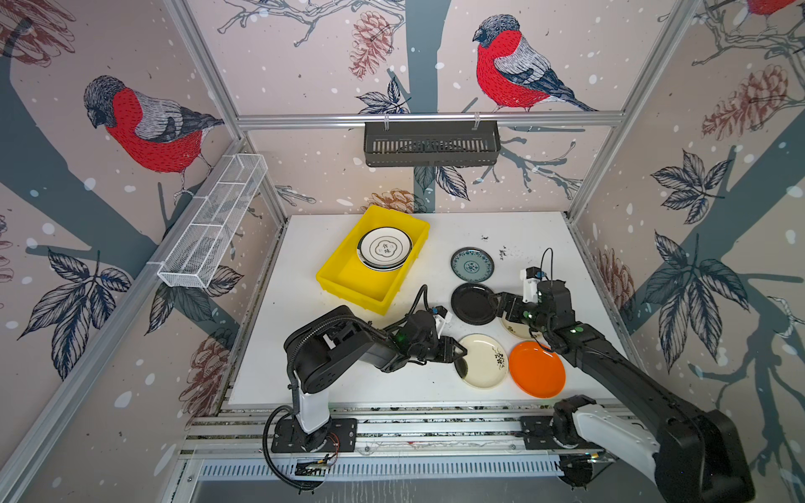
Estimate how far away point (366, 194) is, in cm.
123.1
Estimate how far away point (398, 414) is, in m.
0.778
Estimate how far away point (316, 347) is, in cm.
49.7
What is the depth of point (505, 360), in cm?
85.4
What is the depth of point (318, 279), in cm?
95.1
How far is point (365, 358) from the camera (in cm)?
52.2
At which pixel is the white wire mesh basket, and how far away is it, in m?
(235, 182), 0.911 m
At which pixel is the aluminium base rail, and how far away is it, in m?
(224, 443), 0.740 m
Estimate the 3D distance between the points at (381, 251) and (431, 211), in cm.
31.9
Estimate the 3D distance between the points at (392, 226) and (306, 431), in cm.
72.4
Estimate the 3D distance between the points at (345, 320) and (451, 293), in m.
0.510
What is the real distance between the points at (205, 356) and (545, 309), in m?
0.884
